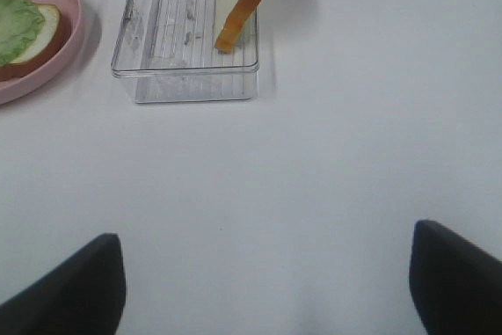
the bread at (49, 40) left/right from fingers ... 8.1 inches left.
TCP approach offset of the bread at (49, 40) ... 14.2 inches.
